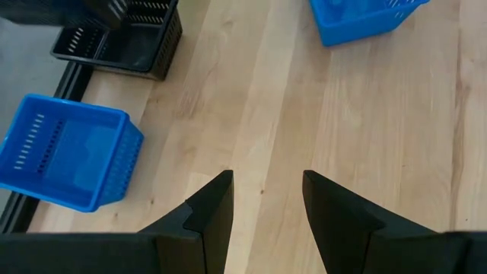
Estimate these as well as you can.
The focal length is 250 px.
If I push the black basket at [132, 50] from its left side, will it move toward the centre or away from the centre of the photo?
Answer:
Toward the centre.
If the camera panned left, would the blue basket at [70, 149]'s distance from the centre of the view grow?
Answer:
No.
